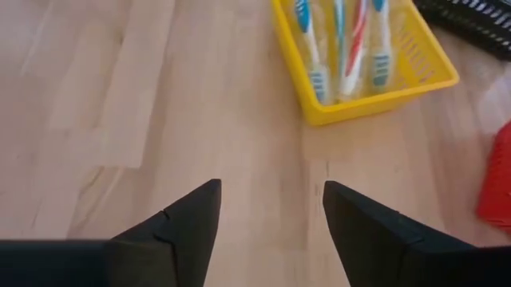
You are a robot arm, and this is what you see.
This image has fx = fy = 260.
Q1. Which direction, right or left, would a camera pan that heads toward the yellow basket at (426, 72)?
A1. right

Q2. Which side edge of the frame is the black basket at (476, 19) closest to: right or left?
A2. right

